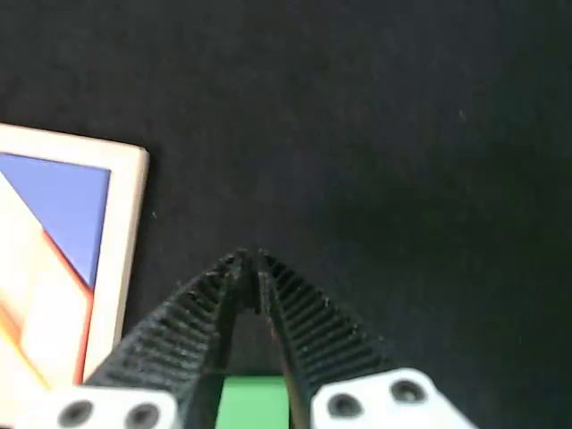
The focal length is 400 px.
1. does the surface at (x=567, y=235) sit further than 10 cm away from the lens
yes
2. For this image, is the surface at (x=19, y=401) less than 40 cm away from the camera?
yes
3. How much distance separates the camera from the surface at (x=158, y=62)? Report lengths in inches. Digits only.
6.6
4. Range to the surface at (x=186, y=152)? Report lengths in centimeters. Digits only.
16.8
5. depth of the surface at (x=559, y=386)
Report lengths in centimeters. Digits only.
17.4
